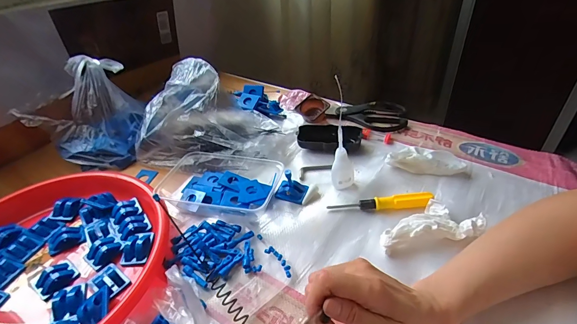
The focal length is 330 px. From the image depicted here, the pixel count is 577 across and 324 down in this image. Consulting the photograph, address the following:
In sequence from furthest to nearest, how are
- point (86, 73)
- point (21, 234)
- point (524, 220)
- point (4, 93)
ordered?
point (4, 93) > point (86, 73) > point (21, 234) > point (524, 220)

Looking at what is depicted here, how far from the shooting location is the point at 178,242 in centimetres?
42.6

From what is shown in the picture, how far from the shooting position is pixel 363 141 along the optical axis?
1.899 feet

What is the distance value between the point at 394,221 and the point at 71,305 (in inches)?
15.85

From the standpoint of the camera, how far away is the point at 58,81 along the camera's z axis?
650 millimetres

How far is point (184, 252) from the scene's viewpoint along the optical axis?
41.2 cm

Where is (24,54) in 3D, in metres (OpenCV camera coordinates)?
(-0.484, -0.198, 0.600)

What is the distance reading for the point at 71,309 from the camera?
365 millimetres

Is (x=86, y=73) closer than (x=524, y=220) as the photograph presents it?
No

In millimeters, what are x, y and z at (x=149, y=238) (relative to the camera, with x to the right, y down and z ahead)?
(-184, 102, 433)

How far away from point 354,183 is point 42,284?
0.422 meters

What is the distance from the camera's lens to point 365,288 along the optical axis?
0.263 meters

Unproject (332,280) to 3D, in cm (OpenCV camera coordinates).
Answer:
(3.5, 9.6, 26.3)

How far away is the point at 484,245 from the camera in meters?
0.358

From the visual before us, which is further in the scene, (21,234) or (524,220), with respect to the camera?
(21,234)

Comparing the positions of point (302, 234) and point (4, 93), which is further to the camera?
point (4, 93)

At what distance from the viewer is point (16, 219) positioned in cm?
47.3

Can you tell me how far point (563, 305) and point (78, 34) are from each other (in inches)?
34.15

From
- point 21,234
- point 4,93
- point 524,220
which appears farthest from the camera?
point 4,93

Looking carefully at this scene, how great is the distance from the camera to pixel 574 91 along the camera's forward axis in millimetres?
1873

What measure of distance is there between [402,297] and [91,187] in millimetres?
466

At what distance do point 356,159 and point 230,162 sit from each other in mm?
209

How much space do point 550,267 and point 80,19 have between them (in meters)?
0.843
